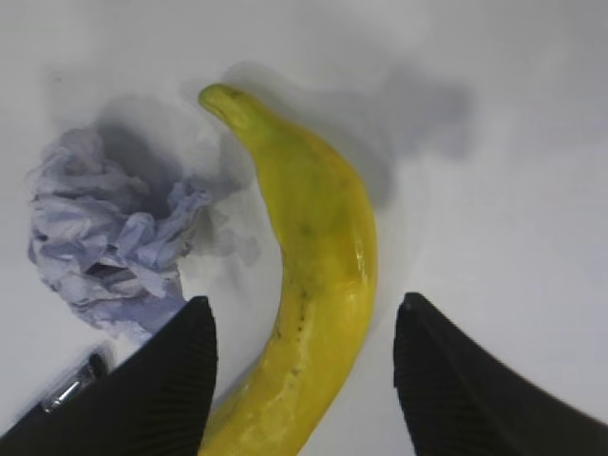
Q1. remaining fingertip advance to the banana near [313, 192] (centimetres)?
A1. 4 centimetres in the pointing direction.

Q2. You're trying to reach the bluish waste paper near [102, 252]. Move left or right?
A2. Left, judging by the image.

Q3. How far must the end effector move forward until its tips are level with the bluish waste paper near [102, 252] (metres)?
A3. Roughly 0.04 metres.

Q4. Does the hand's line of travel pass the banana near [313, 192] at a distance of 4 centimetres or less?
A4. Yes

